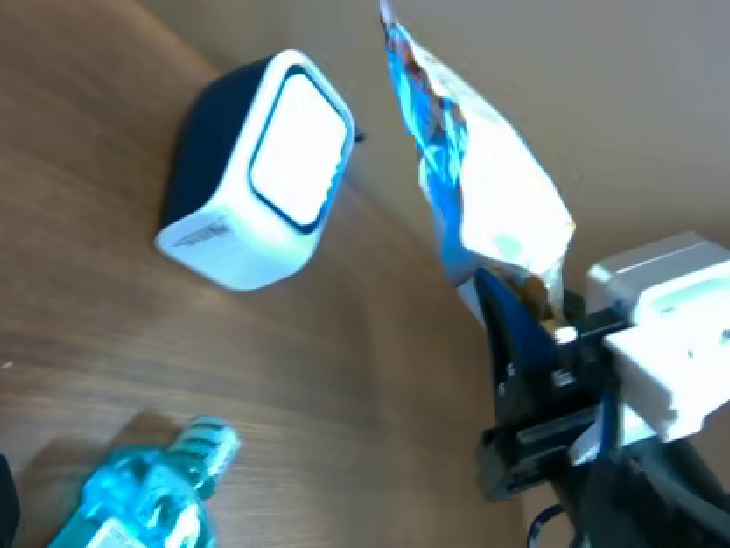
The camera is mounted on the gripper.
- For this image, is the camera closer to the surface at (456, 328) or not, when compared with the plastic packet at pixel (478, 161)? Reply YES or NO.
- NO
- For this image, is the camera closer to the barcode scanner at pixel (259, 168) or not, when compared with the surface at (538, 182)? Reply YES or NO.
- NO
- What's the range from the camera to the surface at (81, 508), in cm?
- Looks like 23.1 cm.
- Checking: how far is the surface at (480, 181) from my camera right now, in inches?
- Estimated at 7.2 in.
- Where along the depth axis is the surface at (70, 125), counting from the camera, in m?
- Looks like 0.280 m.
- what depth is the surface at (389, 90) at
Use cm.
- I'd estimate 45.5 cm.
